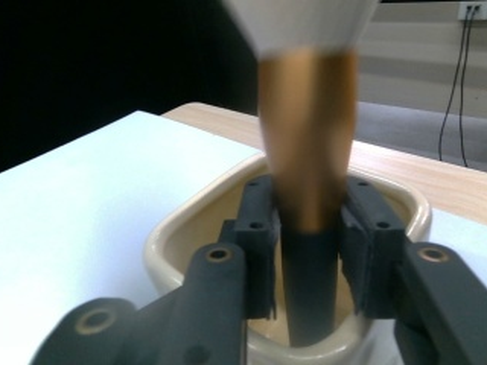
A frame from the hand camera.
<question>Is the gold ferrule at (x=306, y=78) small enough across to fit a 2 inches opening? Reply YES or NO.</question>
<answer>YES</answer>
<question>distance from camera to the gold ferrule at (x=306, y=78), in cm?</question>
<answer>Approx. 7.2 centimetres</answer>
